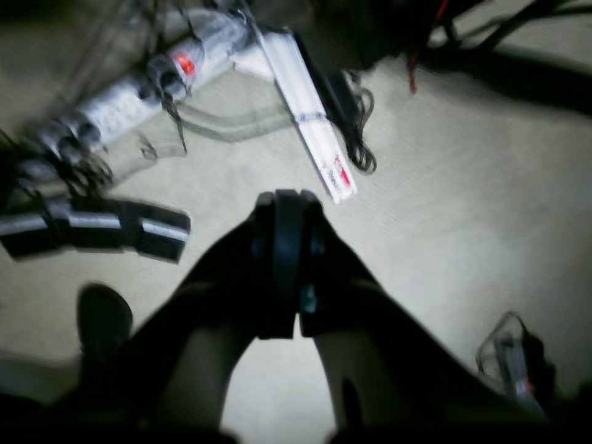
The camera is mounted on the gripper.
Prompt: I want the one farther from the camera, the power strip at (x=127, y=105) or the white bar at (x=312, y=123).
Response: It would be the white bar.

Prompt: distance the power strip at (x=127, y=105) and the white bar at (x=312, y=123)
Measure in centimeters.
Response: Straight line: 38.4 centimeters.

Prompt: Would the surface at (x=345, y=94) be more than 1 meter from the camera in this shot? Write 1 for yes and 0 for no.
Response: 0

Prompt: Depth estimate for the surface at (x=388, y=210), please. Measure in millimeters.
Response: Estimated at 986 millimeters.

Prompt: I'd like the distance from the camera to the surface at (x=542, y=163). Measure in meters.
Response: I'd say 1.037 meters.

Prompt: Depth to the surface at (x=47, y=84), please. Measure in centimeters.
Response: Looks like 60.6 centimeters.

